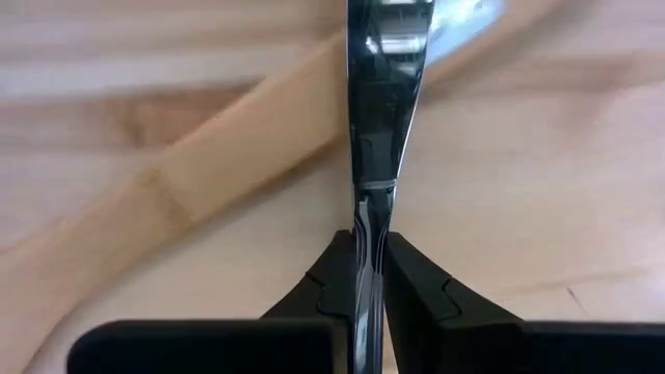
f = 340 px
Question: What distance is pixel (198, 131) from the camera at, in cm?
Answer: Approximately 8.9 cm.

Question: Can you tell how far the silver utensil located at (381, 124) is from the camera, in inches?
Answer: Looks like 3.5 in.

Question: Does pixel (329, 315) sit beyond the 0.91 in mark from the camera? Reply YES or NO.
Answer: YES

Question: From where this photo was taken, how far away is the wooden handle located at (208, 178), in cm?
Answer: 9.5 cm or so.

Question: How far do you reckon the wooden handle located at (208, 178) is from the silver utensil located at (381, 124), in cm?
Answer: Roughly 5.0 cm.

